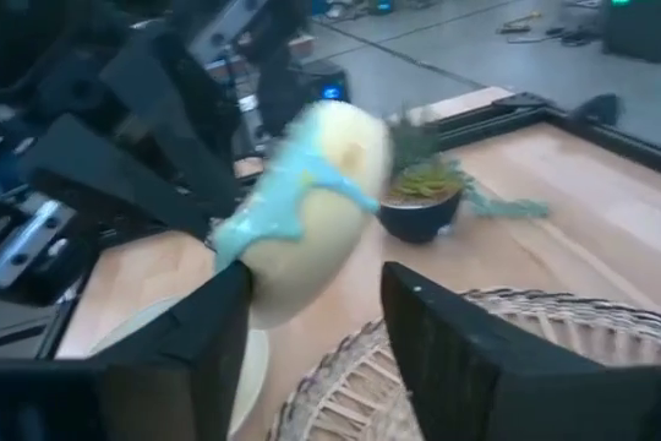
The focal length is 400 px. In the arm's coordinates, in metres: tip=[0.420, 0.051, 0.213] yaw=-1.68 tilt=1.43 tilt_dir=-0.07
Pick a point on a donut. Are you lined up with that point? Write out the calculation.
Donut: at (301, 201)
Going straight down, the gripper lands at: (316, 288)
Offset right in the picture ≈ 0.003 m
Offset up in the picture ≈ 0.003 m
Picture right, in the arm's axes = (cos(yaw), sin(yaw)) = (cos(-1.68), sin(-1.68)) = (-0.109, -0.994)
Picture up, in the arm's axes = (-sin(yaw), cos(yaw)) = (0.994, -0.109)
Move = offset right × picture right + offset up × picture up = 0.003 × (-0.109, -0.994) + 0.003 × (0.994, -0.109) = (0.003, -0.003) m
Goal = tip + move = (0.420, 0.051) + (0.003, -0.003) = (0.423, 0.048) m
Length of the move = √(0.003² + (-0.003)²) = 0.004 m
Lined up (within 0.02 m)? 0.004 < 0.02, so yes
